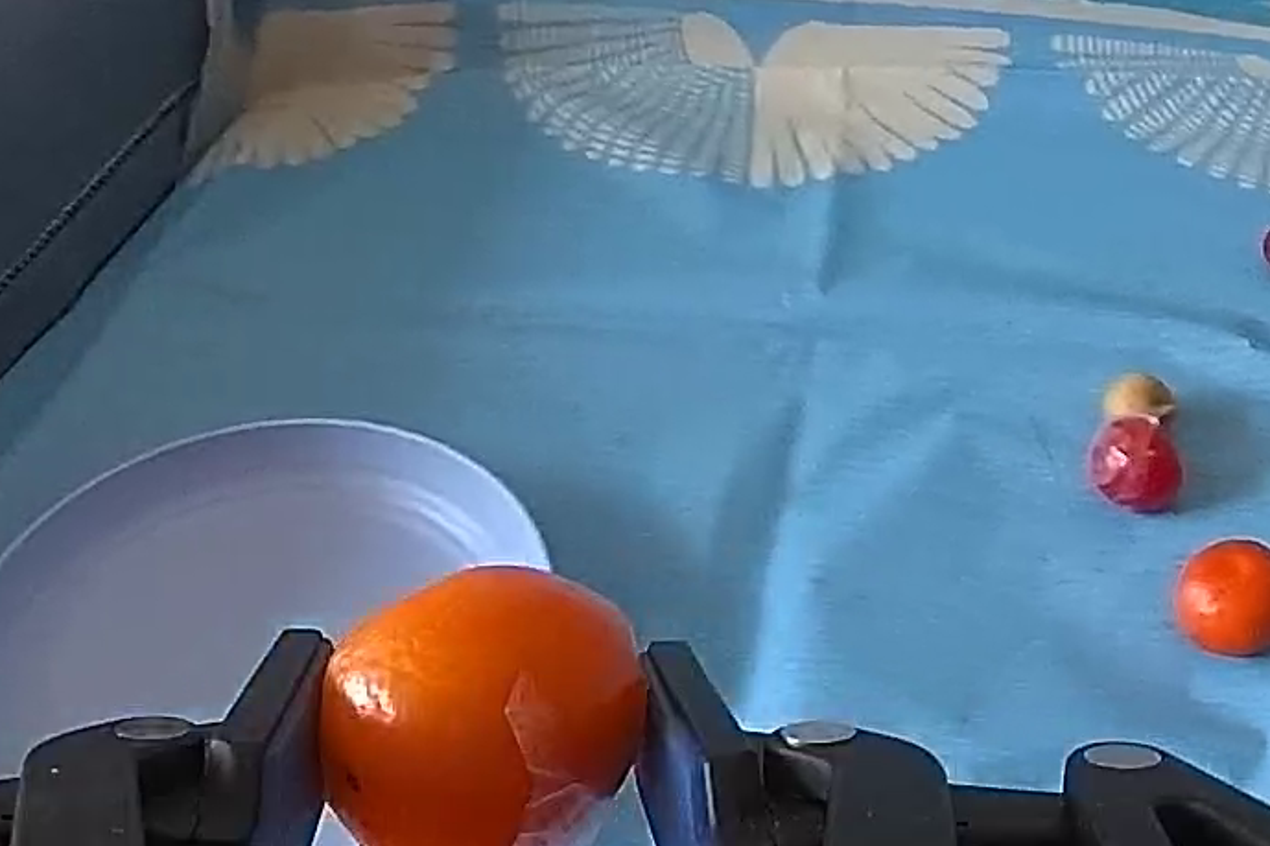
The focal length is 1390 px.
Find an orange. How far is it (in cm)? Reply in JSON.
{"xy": [483, 705], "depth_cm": 12.1}
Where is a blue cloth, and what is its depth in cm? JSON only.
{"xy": [800, 413], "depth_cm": 49.8}
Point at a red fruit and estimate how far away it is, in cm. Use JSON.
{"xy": [1128, 463], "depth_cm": 41.9}
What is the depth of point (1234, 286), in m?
0.51
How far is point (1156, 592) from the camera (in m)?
0.40
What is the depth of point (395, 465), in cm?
48.2
